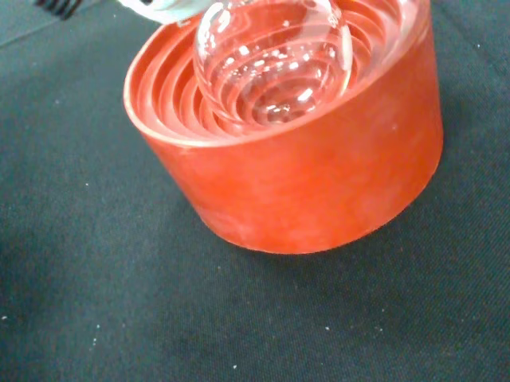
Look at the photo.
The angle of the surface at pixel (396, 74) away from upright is 1 deg.
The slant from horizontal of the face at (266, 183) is 90 deg.
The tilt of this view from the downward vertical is 46 deg.
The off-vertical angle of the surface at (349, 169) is 2 deg.
